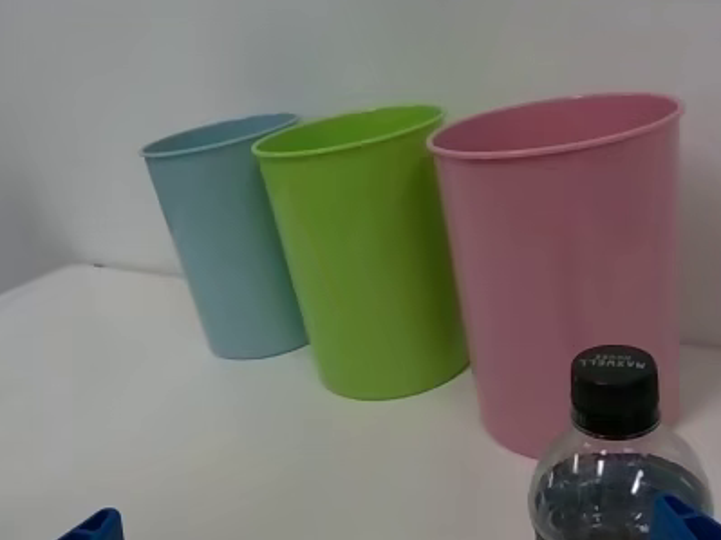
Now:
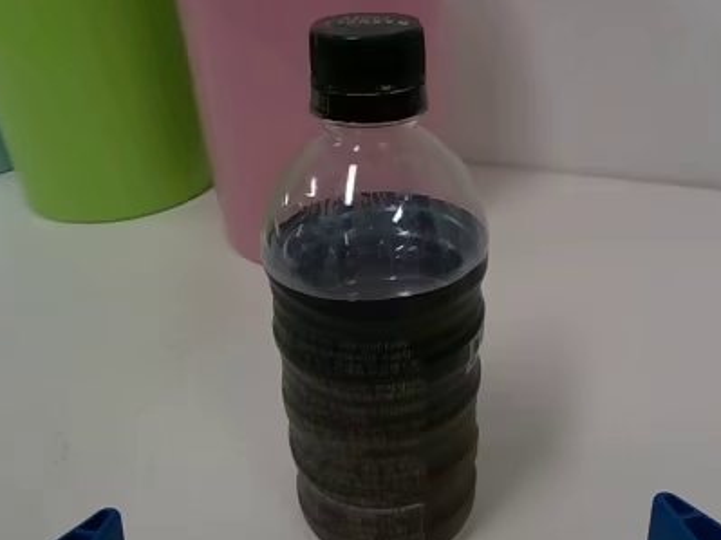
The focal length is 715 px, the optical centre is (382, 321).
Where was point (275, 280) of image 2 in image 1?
[541, 537]
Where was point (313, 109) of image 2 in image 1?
[572, 418]
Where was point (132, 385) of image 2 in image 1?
out of view
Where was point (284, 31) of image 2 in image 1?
[538, 277]
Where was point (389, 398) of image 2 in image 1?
out of view
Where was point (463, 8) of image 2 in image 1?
[697, 214]
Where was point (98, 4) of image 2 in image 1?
[386, 238]
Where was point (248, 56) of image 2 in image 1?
[508, 295]
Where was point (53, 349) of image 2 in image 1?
[345, 521]
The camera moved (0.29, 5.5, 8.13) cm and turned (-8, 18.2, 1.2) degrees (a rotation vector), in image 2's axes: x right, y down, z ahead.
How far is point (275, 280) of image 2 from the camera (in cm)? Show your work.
Match in image 1: (541, 537)
Lens distortion: small
Without the rotation = (541, 537) rotated by (8, -18.2, -1.2) degrees = (313, 427)
Shift in y = 427 - 280 = 147 px
Pixels from centre = 427 - 321 = 106 px
Depth = (focal length · move down - pixels from centre · move ahead) / shift = (715 · 5.5 - 106 · 8.13) / 147 = (3932.5 - 861.78) / 147 = 3070.72 / 147 = 20.9 cm
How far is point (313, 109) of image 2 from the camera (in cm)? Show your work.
Match in image 1: (572, 418)
Lens distortion: small
Without the rotation = (572, 418) rotated by (8, -18.2, -1.2) degrees = (340, 314)
Shift in y = 314 - 109 = 205 px
Pixels from centre = 314 - 321 = -7 px
Depth = (focal length · move down - pixels from centre · move ahead) / shift = (715 · 5.5 - (-7) · 8.13) / 205 = (3932.5 - (-56.91)) / 205 = 3989.41 / 205 = 19.5 cm
